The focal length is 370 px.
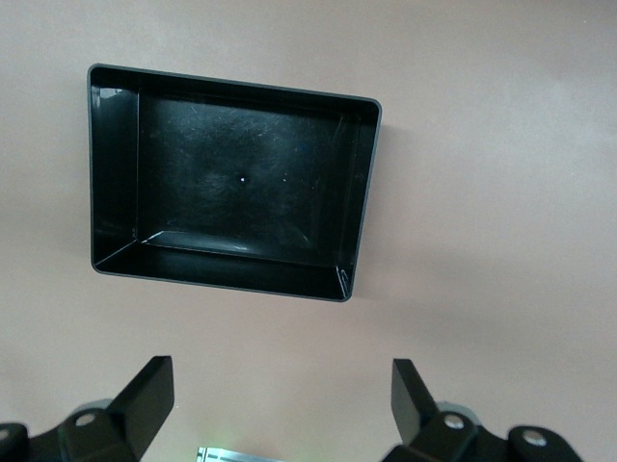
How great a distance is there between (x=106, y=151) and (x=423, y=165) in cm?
41.2

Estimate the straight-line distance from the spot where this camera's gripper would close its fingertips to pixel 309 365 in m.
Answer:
0.46

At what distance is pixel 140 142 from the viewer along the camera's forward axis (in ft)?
1.69

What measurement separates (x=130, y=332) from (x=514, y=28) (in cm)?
70.0

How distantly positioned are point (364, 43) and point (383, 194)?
201 mm

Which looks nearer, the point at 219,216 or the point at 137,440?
the point at 137,440

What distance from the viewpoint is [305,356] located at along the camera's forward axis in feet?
1.95

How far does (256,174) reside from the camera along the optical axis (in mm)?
525

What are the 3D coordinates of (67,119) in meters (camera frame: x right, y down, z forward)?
(-0.335, -0.155, 0.507)

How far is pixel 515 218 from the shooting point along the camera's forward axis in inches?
21.19

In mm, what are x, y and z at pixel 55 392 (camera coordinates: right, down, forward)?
(-423, 265, 612)

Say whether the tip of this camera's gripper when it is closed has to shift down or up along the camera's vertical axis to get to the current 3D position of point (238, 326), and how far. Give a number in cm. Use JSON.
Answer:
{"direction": "down", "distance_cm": 8.8}

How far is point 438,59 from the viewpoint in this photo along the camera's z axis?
19.12 inches

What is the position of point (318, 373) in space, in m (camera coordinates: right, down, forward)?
(0.012, 0.229, 0.603)

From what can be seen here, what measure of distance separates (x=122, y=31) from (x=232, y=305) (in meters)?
0.41

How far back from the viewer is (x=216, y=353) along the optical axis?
595 millimetres

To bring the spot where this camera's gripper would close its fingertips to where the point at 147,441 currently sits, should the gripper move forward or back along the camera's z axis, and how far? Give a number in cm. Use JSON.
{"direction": "back", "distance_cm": 3.5}

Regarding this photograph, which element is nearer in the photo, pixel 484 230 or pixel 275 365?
pixel 484 230

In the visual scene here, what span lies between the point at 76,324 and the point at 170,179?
284mm

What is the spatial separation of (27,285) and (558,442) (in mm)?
685

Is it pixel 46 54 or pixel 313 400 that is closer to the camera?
pixel 46 54

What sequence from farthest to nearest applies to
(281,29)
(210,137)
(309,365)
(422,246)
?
(309,365) > (422,246) > (210,137) > (281,29)

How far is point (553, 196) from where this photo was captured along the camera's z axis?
530 mm

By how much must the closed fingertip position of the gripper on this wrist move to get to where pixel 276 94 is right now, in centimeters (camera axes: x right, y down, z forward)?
(-3.0, -22.3, 27.7)

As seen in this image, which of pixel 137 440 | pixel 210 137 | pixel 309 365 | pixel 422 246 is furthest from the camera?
pixel 309 365

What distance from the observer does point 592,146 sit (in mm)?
513

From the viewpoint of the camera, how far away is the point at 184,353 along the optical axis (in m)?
0.59
